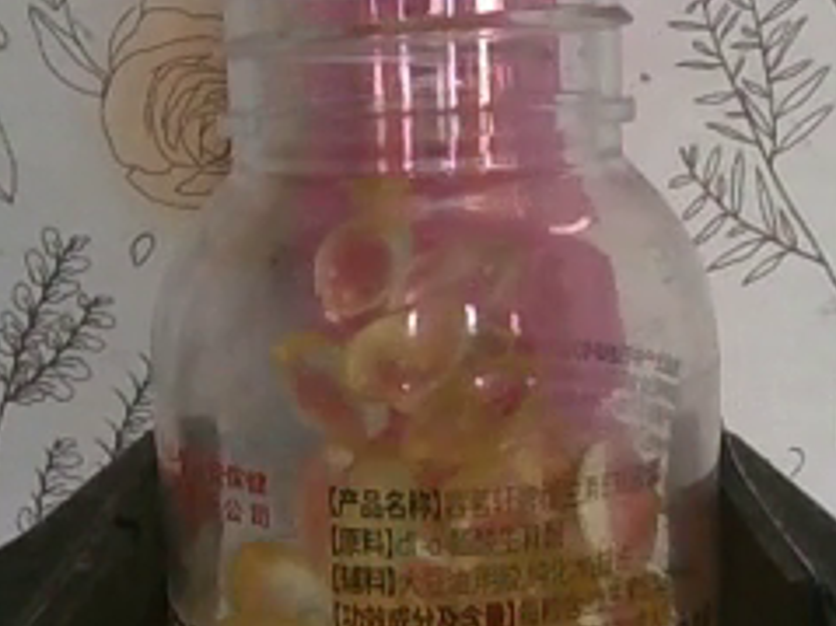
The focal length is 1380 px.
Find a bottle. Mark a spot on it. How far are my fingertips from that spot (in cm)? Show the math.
Where the fingertips would meet: pixel (453, 455), depth ~ 14.9 cm
Bottle: pixel (438, 375), depth ~ 10.8 cm
Ahead = object depth - fingertip depth = 10.8 - 14.9 = -4.1 cm
Right of the fingertips ~ -0.1 cm
Down from the fingertips ~ -1.1 cm
Straight-line distance = sqrt(ahead**2 + right**2 + down**2) = sqrt((-4.1)**2 + (-0.1)**2 + (-1.1)**2) = 4.2 cm
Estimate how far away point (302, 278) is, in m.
0.112
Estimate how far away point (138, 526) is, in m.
0.114
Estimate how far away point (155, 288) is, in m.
0.188
